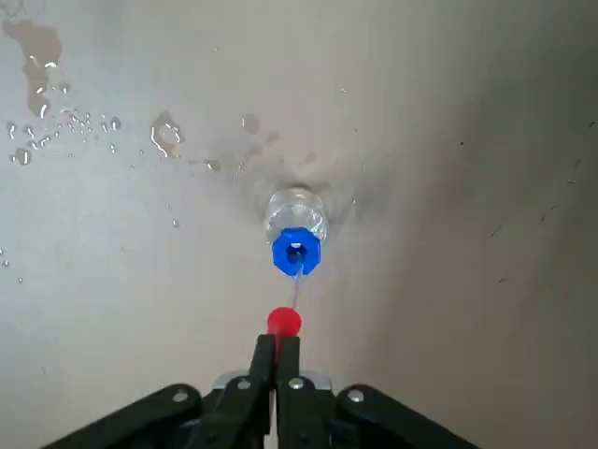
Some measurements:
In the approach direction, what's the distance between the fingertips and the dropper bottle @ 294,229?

11.2 cm or so.

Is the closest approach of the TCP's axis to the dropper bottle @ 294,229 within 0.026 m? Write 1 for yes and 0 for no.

0

